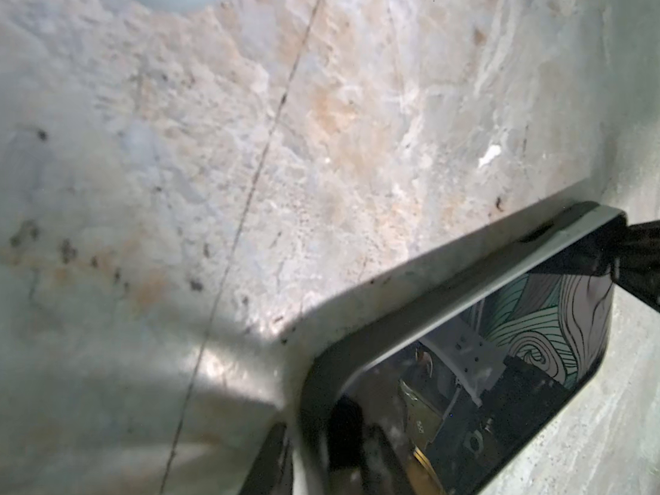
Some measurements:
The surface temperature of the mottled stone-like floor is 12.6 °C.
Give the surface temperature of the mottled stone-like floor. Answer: 12.6 °C
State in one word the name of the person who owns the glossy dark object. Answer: Unknown
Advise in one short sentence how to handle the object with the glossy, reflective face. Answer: Grip it gently by its edges to avoid scratching or smudging the glossy face.
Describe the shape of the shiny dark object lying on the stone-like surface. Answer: Rectangle with rounded corners
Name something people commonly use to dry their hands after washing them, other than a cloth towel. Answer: A paper towel
Before approaching the spot at pixel <325, 372>, how far must I move horizontally and vertically to be lined up (centimeters)? Format: JSON Count left and down as positive. Answer: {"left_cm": -0.2, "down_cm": -1.4}
